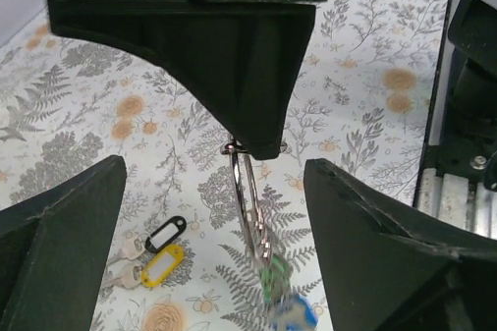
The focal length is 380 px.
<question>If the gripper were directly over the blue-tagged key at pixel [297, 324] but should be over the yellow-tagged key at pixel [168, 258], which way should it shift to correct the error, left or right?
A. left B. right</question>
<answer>A</answer>
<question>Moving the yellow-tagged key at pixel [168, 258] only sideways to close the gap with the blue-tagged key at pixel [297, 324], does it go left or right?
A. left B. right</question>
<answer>B</answer>
